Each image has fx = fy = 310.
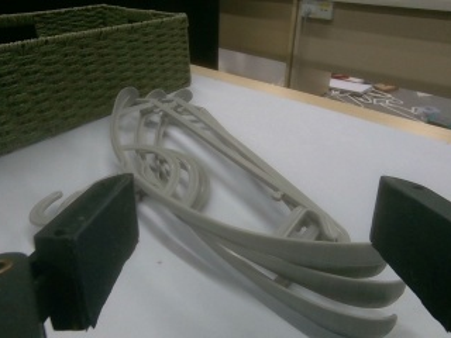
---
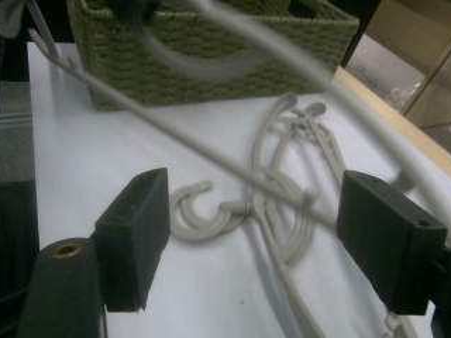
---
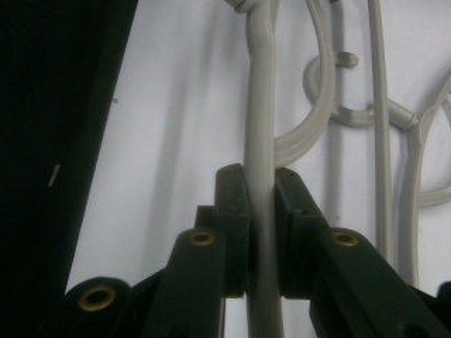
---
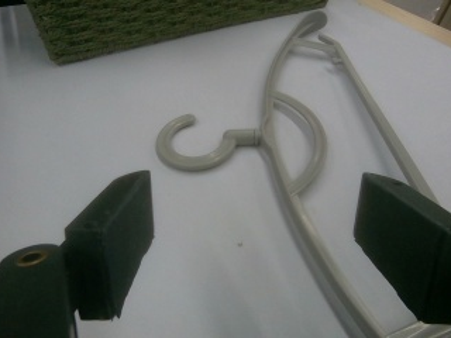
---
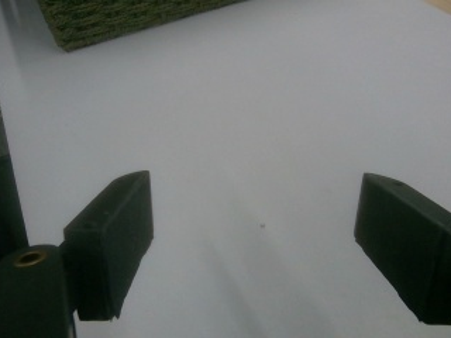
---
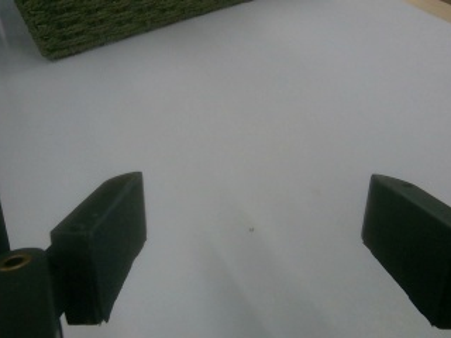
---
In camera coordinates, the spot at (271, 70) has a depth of 12.3 inches.
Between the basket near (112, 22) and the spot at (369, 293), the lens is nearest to the spot at (369, 293).
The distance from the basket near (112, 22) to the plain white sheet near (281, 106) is 7.9 inches.
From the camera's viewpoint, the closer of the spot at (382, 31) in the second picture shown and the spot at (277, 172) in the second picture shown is the spot at (277, 172) in the second picture shown.
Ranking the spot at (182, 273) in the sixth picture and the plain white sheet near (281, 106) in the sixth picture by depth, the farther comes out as the plain white sheet near (281, 106) in the sixth picture.
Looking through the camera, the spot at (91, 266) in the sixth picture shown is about 2.6 inches away.
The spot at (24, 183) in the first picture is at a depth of 12.8 inches.
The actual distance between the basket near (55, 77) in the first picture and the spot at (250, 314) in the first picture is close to 14.2 inches.
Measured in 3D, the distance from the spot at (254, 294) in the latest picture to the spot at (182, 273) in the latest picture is 1.8 inches.
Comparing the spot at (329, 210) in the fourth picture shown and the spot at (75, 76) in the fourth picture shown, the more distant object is the spot at (75, 76) in the fourth picture shown.
